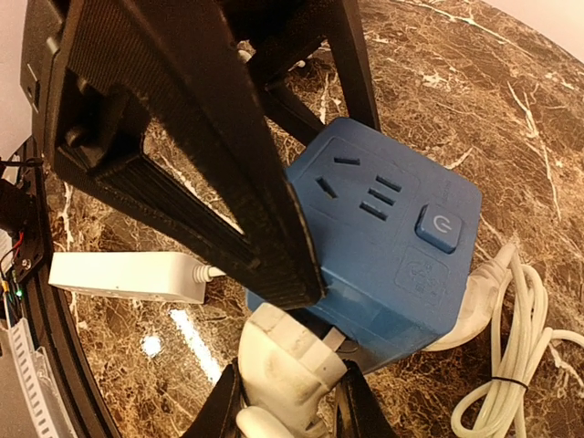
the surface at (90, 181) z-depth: 7.0 cm
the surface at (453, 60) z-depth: 29.5 cm
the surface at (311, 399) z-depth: 7.7 cm
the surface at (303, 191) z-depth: 8.2 cm
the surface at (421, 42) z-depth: 31.7 cm
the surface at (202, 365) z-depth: 22.3 cm
